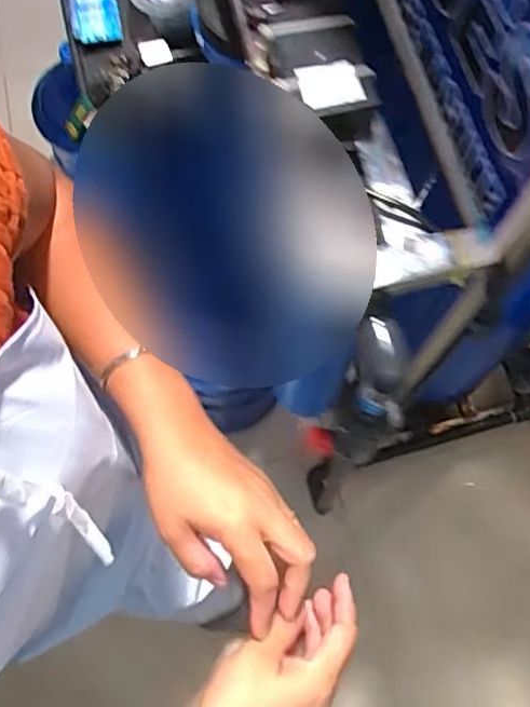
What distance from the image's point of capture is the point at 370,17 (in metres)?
0.539

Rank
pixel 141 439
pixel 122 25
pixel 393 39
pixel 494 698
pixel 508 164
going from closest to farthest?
pixel 508 164 < pixel 141 439 < pixel 393 39 < pixel 122 25 < pixel 494 698

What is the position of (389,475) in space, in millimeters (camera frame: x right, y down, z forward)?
(301, 294, 1525)

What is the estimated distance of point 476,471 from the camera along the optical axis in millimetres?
1488

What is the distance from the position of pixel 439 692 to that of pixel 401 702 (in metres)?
0.086

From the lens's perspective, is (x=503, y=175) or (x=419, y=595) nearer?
(x=503, y=175)

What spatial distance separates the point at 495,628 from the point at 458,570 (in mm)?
138

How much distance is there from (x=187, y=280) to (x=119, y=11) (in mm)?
361

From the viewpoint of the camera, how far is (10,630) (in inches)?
13.84

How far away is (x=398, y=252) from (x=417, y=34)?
0.178m

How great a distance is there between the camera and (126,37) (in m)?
0.792

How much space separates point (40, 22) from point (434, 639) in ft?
6.413

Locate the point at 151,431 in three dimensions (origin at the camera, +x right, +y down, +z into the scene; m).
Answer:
(-0.073, 0.050, 0.414)

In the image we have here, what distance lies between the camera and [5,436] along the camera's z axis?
299 mm

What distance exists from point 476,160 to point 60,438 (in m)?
0.312

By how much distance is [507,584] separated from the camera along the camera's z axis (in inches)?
55.75

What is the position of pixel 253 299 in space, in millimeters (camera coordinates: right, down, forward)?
(-17, -78, 900)

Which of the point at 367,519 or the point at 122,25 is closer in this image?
the point at 122,25

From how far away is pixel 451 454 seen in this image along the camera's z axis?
1.506 meters

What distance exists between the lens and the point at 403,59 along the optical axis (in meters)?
0.504

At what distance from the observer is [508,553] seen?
1.434 m

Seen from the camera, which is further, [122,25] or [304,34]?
[122,25]

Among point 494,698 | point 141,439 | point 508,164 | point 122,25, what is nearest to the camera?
point 508,164
